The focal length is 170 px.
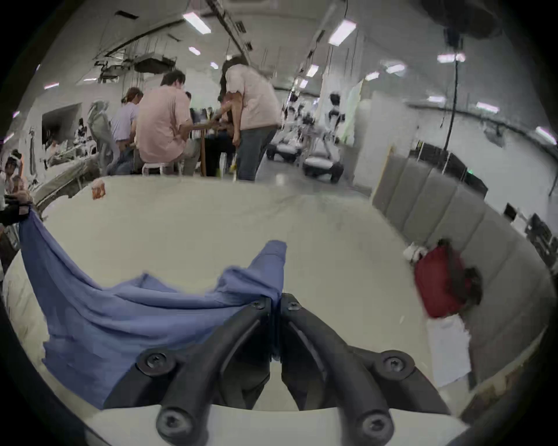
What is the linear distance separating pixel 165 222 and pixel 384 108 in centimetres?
326.6

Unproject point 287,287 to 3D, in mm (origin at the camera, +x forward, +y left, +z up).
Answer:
(384, -21, -157)

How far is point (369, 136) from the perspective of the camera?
2.308 m

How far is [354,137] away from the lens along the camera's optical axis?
96.64 inches

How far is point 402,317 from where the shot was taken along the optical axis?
0.312 meters

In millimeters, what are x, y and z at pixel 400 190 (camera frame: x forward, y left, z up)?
(612, -552, 151)

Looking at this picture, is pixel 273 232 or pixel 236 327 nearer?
pixel 236 327

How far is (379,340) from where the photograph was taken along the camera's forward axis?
0.268 m

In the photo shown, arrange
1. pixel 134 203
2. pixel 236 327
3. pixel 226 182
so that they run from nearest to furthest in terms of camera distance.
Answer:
pixel 236 327 < pixel 134 203 < pixel 226 182

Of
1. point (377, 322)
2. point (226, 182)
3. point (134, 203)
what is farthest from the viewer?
point (226, 182)

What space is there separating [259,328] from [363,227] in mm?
719

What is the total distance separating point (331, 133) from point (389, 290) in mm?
2932

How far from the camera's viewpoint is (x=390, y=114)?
2001 mm

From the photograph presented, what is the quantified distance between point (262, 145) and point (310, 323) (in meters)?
1.532

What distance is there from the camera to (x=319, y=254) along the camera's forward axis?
50.0 centimetres

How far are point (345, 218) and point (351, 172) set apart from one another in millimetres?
2415

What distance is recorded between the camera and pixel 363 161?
2553 millimetres

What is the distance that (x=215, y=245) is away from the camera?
464 mm

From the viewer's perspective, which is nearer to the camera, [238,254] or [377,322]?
[377,322]

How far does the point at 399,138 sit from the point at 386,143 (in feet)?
0.984

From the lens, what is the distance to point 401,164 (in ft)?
1.957

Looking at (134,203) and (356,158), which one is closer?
(134,203)

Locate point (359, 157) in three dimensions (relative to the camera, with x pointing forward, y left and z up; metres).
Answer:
(2.523, -1.408, 1.152)
